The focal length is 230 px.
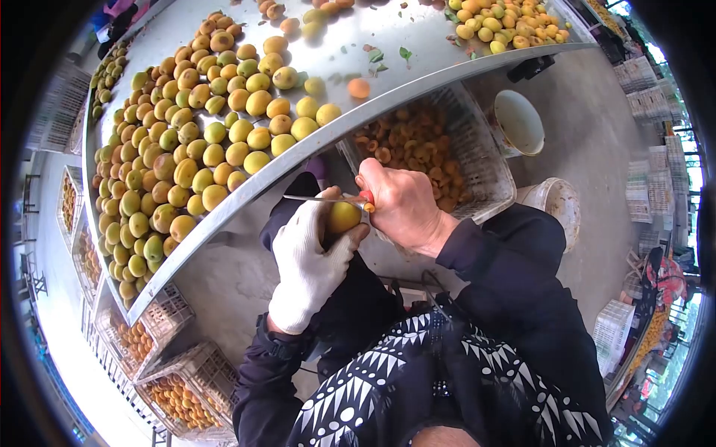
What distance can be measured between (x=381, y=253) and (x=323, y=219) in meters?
0.545

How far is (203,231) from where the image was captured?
0.883 feet

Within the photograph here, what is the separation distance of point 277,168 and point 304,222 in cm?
11.5

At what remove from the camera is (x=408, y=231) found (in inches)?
9.48

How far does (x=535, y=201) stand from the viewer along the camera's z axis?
56.5cm

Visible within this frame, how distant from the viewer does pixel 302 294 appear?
0.733ft

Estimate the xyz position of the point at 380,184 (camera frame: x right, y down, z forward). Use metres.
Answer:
(0.014, -0.053, 0.223)

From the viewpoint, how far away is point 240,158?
288mm

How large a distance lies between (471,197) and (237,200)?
679mm

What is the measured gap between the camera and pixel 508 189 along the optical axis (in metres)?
0.508

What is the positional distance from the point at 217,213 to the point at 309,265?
17.5 centimetres

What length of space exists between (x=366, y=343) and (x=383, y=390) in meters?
0.219

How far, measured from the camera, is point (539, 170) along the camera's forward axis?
0.711 meters

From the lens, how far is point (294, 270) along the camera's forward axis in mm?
209

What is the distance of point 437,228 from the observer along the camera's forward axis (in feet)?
0.816

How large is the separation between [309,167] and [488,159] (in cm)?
53.6

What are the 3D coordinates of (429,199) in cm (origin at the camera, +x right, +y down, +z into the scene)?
(7.1, -4.3, 25.0)

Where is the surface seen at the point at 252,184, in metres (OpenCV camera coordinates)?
(-0.151, -0.071, 0.272)
